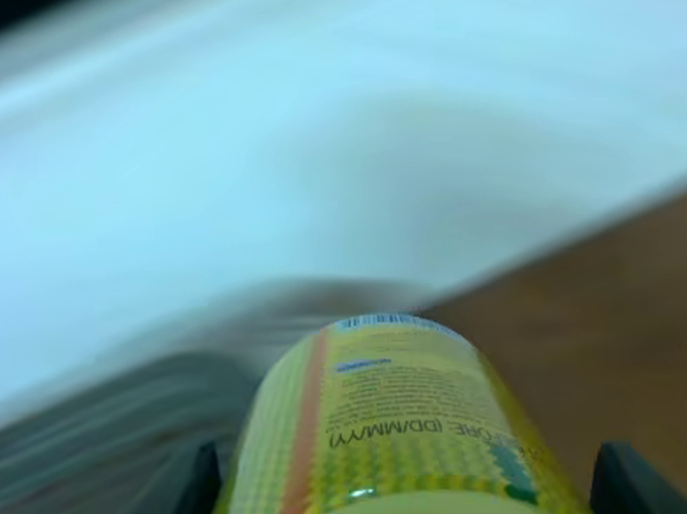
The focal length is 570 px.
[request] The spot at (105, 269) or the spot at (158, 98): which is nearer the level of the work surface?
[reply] the spot at (105, 269)
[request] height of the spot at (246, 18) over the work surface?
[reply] 35.7 cm
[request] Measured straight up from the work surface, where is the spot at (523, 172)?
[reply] 13.1 cm
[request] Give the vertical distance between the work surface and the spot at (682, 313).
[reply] 0.0 cm
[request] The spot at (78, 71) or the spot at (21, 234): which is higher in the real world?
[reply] the spot at (78, 71)
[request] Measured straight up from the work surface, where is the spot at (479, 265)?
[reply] 2.3 cm
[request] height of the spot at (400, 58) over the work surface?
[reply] 29.1 cm
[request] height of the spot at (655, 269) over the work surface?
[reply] 0.0 cm
